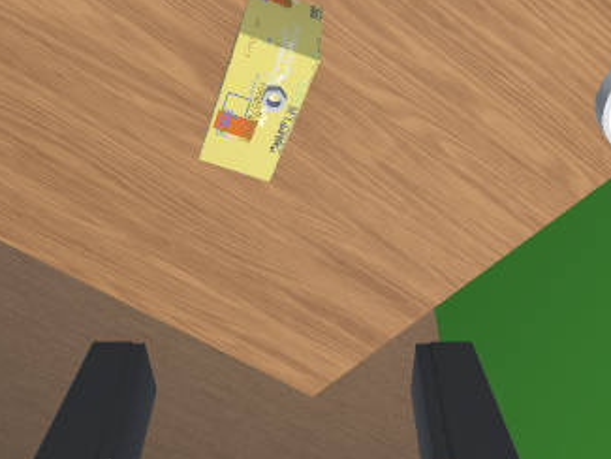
measured depth of the spot at [532, 72]: 17 inches
distance camera to the nut at [273, 104]: 15 inches
the spot at [414, 74] ↔ the spot at [187, 258] distance: 10 inches
depth to the spot at [324, 57]: 17 inches
